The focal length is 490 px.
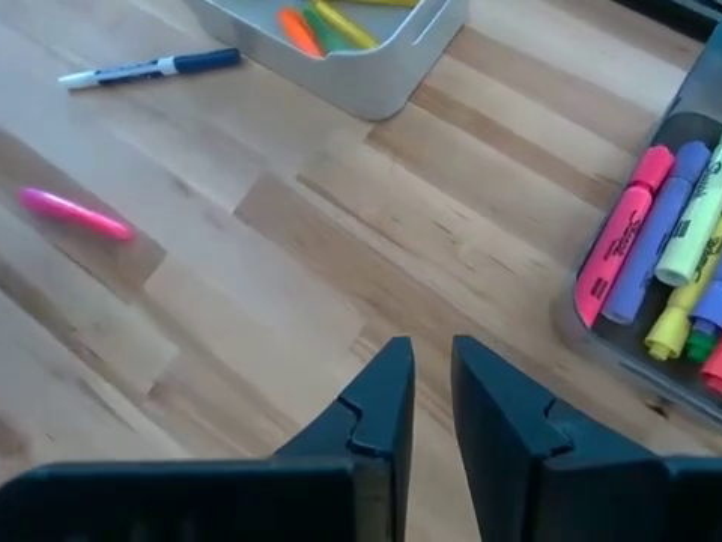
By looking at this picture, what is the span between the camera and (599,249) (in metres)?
0.27

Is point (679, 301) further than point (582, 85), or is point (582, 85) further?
point (582, 85)

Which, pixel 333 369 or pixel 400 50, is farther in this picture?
pixel 333 369

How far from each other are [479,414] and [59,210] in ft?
1.15

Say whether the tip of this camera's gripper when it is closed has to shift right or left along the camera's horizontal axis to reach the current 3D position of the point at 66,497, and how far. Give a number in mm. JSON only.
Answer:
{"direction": "left", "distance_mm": 39}

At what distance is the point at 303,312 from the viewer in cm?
30.8

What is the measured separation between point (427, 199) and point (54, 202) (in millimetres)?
253

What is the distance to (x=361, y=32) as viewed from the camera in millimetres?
340

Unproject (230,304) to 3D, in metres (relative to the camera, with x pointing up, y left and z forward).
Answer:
(-0.022, 0.082, 0.316)

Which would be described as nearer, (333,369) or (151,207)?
(333,369)

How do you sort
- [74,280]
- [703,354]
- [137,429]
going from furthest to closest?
[74,280]
[137,429]
[703,354]

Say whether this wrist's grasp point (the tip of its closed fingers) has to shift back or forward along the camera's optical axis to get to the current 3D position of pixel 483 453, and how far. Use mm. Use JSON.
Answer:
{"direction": "back", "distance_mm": 29}

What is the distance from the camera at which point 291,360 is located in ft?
0.99

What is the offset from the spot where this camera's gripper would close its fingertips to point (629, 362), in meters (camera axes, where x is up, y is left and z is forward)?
(-0.026, -0.114, 0.121)

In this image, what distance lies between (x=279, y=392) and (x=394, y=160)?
166mm

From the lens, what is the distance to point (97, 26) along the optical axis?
38.8 centimetres

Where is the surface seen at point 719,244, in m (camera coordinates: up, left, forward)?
(0.015, -0.200, 0.257)

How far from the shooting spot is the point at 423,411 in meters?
0.28

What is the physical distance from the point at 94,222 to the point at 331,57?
0.648ft

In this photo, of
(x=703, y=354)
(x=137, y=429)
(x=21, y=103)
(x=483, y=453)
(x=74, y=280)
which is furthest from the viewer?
(x=21, y=103)

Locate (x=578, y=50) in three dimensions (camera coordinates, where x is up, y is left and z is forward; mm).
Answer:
(151, -149, 324)

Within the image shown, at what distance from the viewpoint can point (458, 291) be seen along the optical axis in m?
0.30

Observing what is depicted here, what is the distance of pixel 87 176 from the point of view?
0.35 meters

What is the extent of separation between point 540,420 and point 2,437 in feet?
1.20

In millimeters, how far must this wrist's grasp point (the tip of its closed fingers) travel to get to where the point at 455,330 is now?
189

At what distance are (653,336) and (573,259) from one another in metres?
0.06

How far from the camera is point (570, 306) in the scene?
26.3cm
